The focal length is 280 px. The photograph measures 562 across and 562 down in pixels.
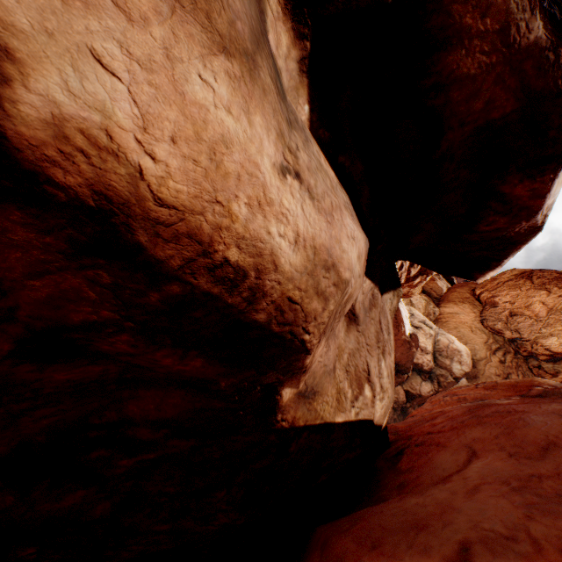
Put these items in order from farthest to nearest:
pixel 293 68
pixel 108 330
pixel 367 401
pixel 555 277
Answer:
pixel 555 277 > pixel 367 401 > pixel 293 68 > pixel 108 330

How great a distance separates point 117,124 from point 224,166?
0.45 m

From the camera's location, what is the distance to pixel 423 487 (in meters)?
3.10

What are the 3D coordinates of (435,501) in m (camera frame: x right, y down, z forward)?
(1.30, 1.87, 2.38)

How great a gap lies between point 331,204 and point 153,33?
4.81 feet

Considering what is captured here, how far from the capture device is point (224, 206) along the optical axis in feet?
4.54

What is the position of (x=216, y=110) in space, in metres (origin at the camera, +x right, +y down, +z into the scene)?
(-0.28, -0.74, 1.22)

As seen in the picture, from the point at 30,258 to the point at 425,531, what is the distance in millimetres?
2763

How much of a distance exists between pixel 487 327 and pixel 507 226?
39.9 m

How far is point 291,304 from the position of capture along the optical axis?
1772mm

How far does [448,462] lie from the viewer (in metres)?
3.69

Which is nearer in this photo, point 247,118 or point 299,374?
point 247,118

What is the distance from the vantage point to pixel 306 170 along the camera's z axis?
6.28 feet

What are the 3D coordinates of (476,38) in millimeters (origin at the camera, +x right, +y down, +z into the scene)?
(1567, -1948, 2254)

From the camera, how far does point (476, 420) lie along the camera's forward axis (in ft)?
15.6

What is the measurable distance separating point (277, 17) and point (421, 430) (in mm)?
6566

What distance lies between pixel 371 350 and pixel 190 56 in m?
4.25

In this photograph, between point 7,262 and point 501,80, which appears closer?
point 7,262

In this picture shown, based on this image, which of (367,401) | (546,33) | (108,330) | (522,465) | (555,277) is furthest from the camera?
(555,277)

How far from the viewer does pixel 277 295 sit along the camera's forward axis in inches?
66.9

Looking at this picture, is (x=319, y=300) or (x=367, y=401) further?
(x=367, y=401)

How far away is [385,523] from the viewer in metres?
2.17

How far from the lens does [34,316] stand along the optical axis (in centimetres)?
131
